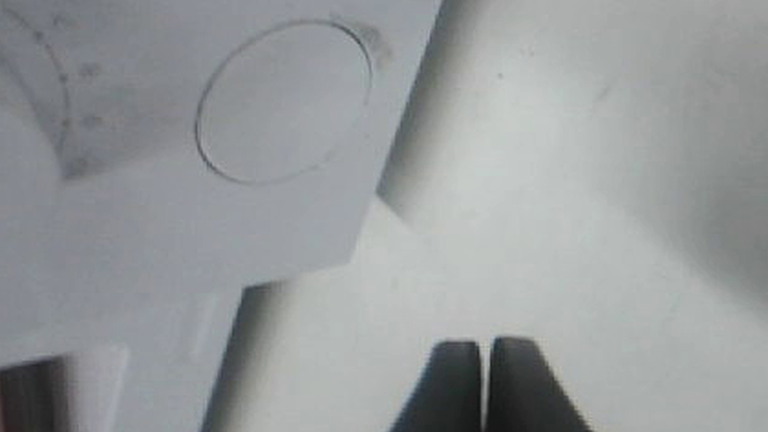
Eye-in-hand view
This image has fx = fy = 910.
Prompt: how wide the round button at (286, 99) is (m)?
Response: 0.034 m

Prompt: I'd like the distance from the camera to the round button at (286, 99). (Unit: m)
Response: 0.165 m

